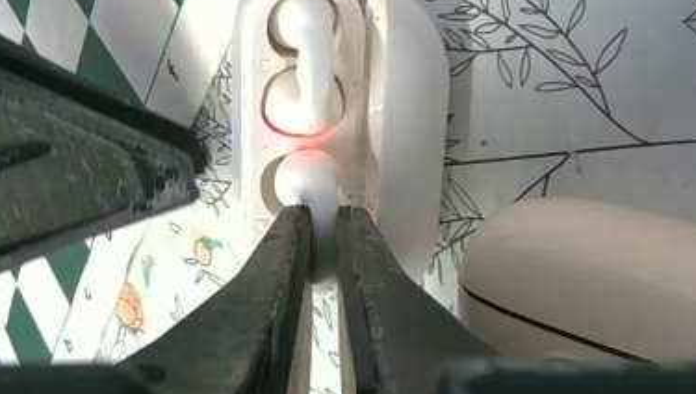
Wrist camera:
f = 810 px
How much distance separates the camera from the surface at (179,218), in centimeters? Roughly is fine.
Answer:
24 cm.
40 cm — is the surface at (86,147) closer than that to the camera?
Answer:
Yes.
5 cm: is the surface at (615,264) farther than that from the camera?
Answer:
Yes.
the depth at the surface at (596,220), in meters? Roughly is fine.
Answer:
0.12 m.
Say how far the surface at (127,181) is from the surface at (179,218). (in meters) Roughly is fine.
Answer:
0.05 m.
